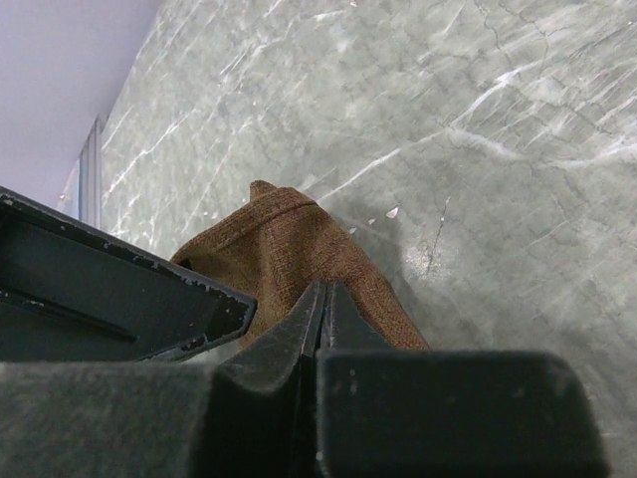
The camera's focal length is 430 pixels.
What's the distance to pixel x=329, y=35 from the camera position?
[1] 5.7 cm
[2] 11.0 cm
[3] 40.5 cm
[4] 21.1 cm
[4] 21.1 cm
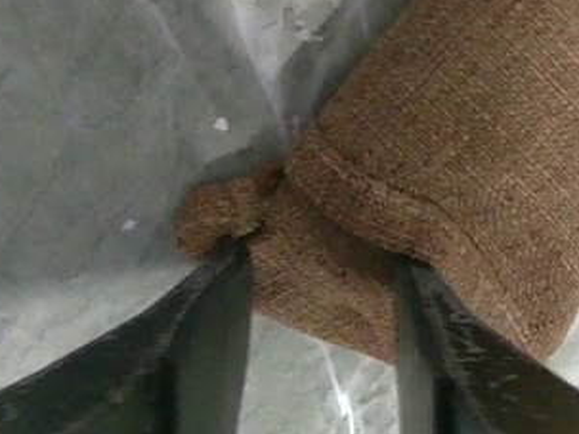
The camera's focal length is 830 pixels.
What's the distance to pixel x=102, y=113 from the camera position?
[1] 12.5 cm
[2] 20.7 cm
[1] 12.5 cm
